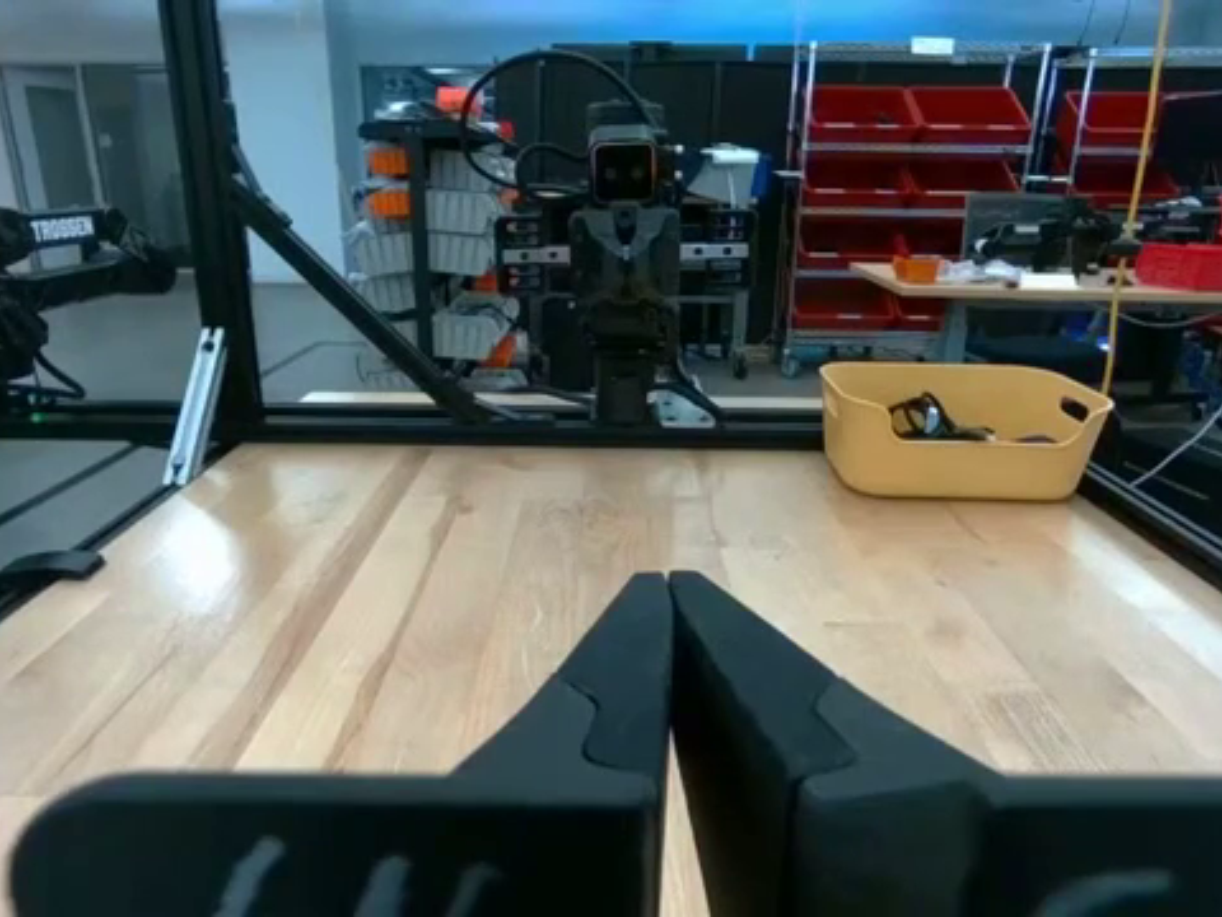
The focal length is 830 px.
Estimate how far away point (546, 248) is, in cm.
57.5
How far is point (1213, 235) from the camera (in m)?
2.65
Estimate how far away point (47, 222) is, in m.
0.78
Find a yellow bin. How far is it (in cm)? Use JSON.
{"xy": [1017, 398], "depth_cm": 69.8}
